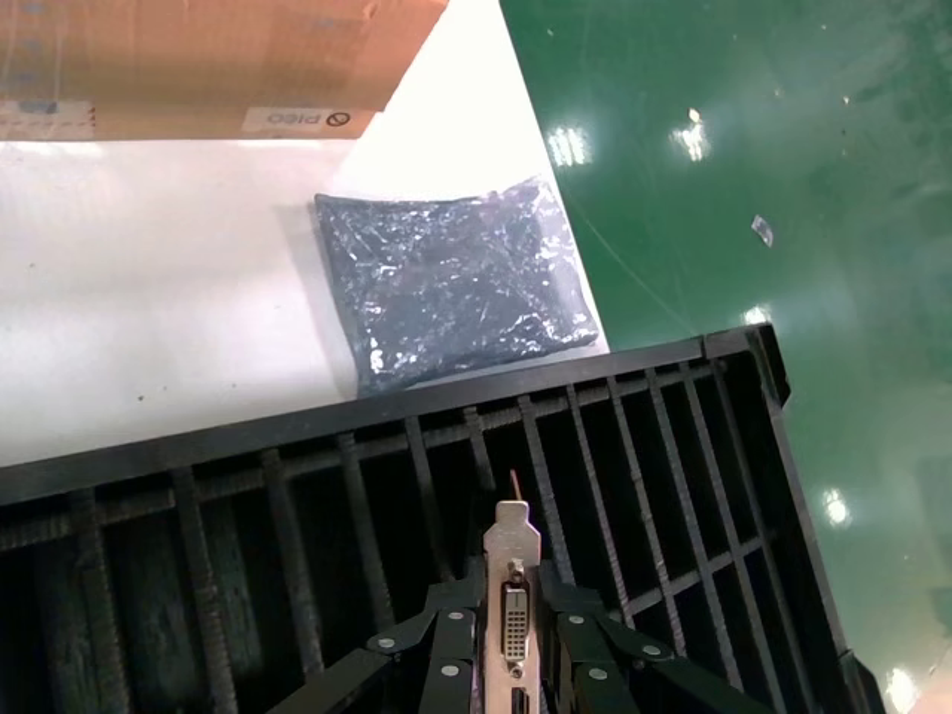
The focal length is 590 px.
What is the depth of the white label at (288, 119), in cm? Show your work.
Actual size: about 7.9 cm
Edge pixels: (244, 119), (348, 121)
Size in pixels = sqrt((348 - 244)^2 + (121 - 119)^2) = 104 px
Depth = focal length * actual size / size in pixels = 590 * 7.9 / 104 = 44.8 cm
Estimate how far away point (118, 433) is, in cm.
36.1
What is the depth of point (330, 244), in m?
0.45
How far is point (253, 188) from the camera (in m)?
0.44
